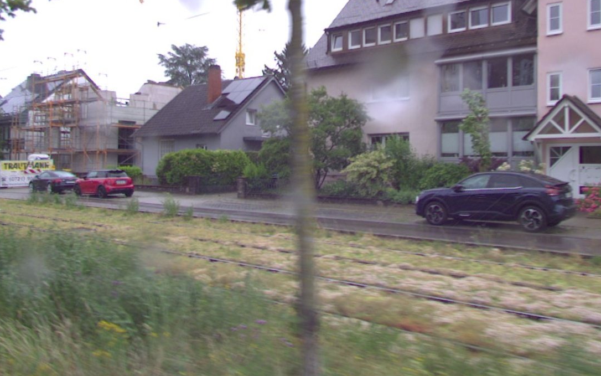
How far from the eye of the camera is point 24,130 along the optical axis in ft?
160

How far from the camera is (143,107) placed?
53679mm

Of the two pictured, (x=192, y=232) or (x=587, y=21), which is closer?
(x=192, y=232)

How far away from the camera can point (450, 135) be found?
1024 inches

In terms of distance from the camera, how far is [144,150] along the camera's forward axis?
4105 centimetres

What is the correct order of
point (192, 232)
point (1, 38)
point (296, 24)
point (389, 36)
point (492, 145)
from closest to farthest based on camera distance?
point (296, 24) → point (1, 38) → point (192, 232) → point (492, 145) → point (389, 36)

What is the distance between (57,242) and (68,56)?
38.7 meters

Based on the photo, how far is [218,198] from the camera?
29.1 metres

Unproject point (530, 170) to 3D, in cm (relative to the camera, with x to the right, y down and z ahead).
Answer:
(825, -63, 1987)

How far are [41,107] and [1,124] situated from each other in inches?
393

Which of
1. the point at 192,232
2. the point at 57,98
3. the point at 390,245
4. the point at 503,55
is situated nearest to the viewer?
the point at 390,245

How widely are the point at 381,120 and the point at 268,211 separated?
8.93 m

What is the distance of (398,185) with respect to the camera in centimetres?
2409

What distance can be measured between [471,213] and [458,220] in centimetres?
58

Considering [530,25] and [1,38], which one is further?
[530,25]

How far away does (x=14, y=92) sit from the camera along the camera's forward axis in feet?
210

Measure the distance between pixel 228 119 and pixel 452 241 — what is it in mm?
25513

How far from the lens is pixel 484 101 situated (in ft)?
68.2

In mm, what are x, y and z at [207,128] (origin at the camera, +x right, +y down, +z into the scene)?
(-6101, -3839, 36146)

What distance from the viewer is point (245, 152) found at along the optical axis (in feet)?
123

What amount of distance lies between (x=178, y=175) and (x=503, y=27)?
18.2 meters

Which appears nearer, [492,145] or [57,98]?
[492,145]

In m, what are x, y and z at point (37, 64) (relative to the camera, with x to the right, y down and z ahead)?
(-23.91, -10.89, 49.30)
